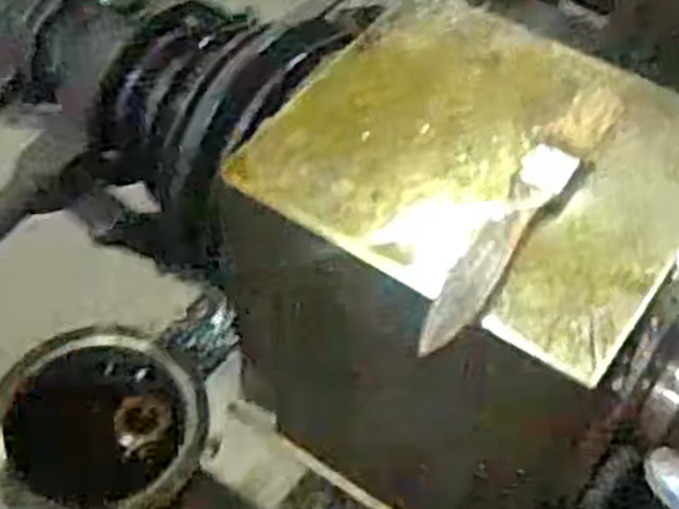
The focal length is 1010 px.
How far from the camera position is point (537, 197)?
392 millimetres

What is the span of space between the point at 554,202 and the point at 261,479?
0.31 metres

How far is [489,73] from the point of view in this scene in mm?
449

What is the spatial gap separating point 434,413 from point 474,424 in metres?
0.02

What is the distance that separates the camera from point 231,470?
62.1cm

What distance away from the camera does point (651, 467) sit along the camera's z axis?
386 millimetres

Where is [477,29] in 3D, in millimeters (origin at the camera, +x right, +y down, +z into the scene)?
(65, -107, 476)

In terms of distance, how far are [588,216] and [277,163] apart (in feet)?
0.41

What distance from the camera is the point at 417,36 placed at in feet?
1.53

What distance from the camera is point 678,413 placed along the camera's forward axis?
0.42 metres

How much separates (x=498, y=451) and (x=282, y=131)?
0.25 metres

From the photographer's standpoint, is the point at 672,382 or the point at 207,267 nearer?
the point at 672,382

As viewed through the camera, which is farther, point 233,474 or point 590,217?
point 233,474

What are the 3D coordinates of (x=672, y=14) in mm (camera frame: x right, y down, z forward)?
(202, -146, 614)

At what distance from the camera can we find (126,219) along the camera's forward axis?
540 millimetres

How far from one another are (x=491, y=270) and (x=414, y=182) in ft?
0.18

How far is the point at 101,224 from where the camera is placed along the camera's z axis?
532mm

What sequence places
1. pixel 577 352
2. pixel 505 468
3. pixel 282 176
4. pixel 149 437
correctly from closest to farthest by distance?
pixel 577 352 < pixel 282 176 < pixel 505 468 < pixel 149 437

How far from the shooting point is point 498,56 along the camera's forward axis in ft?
1.50

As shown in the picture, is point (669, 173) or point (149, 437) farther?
point (149, 437)

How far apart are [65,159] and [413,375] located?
0.755ft

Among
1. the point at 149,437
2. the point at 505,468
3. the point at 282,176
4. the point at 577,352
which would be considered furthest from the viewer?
the point at 149,437

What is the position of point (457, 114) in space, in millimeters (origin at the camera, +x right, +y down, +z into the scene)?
(51, -61, 434)
